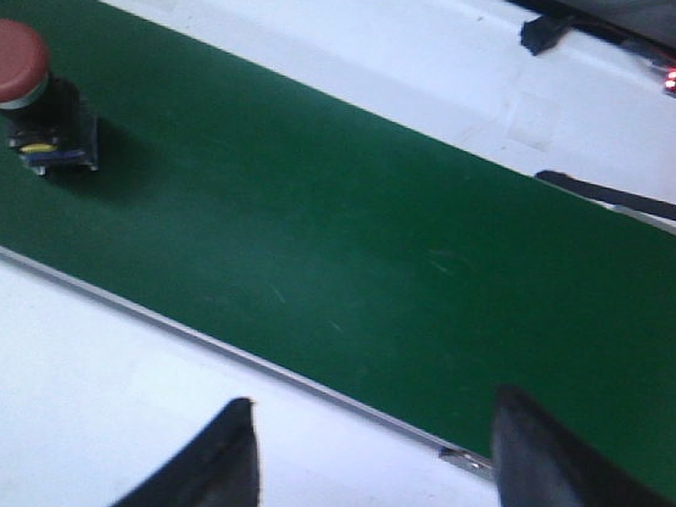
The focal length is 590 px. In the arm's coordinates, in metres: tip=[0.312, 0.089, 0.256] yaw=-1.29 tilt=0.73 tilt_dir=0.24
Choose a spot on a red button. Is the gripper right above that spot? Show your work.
Red button: pixel (14, 48)
Going straight down, the gripper lands at: (366, 486)
Offset right in the image ≈ -0.136 m
Offset up in the image ≈ 0.161 m
Image right, in the arm's axes = (cos(yaw), sin(yaw)) = (cos(-1.29), sin(-1.29)) = (0.277, -0.961)
Image up, in the arm's axes = (-sin(yaw), cos(yaw)) = (0.961, 0.277)
Move = offset right × image right + offset up × image up = -0.136 × (0.277, -0.961) + 0.161 × (0.961, 0.277) = (0.117, 0.175) m
Goal = tip + move = (0.312, 0.089) + (0.117, 0.175) = (0.429, 0.264) m
Length of the move = √(0.117² + 0.175²) = 0.211 m
Lined up (within 0.02 m)? 0.211 ≥ 0.02, so no
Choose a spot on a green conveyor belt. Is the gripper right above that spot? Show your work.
Green conveyor belt: pixel (409, 273)
Going straight down, the gripper lands at: (366, 486)
Offset right in the image ≈ 0.023 m
Offset up in the image ≈ 0.099 m
Image right, in the arm's axes = (cos(yaw), sin(yaw)) = (cos(-1.29), sin(-1.29)) = (0.277, -0.961)
Image up, in the arm's axes = (-sin(yaw), cos(yaw)) = (0.961, 0.277)
Move = offset right × image right + offset up × image up = 0.023 × (0.277, -0.961) + 0.099 × (0.961, 0.277) = (0.102, 0.005) m
Goal = tip + move = (0.312, 0.089) + (0.102, 0.005) = (0.414, 0.094) m
Length of the move = √(0.102² + 0.005²) = 0.102 m
Lined up (within 0.02 m)? 0.102 ≥ 0.02, so no
